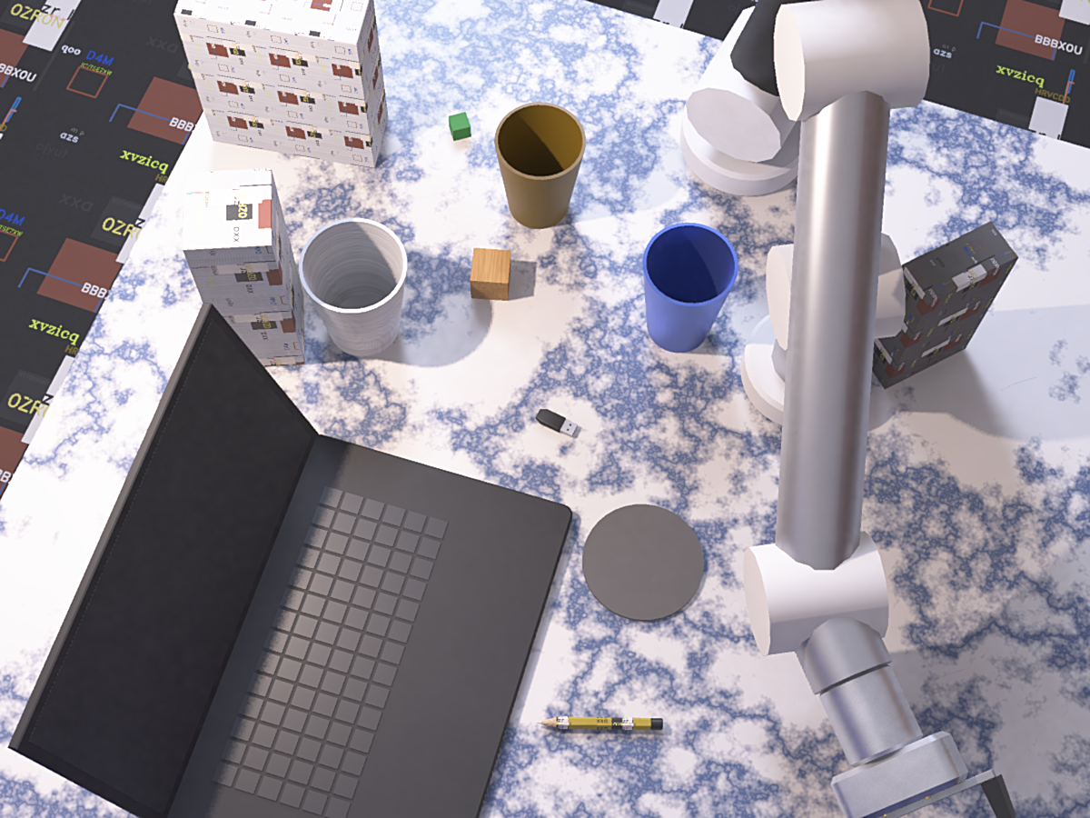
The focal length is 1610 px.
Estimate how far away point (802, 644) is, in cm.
121.0
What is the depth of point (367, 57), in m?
1.404
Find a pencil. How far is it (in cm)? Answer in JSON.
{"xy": [604, 723], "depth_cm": 130.7}
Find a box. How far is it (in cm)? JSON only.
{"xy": [944, 302], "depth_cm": 130.8}
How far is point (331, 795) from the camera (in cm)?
127.7
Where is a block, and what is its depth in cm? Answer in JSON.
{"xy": [490, 274], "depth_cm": 144.5}
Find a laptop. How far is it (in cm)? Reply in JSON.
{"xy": [290, 617], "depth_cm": 133.4}
